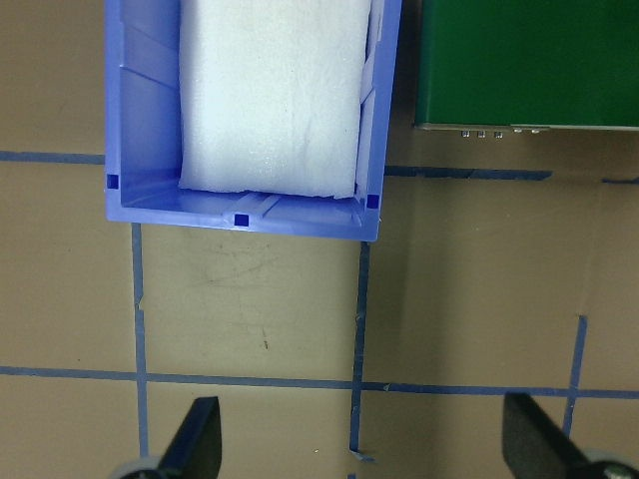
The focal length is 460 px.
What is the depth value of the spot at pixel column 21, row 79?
around 17.8 inches

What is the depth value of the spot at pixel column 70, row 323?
around 19.8 inches

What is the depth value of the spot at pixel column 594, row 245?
around 19.0 inches

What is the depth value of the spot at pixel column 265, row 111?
around 16.7 inches

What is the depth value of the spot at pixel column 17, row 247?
around 19.2 inches

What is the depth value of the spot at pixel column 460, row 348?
around 19.9 inches

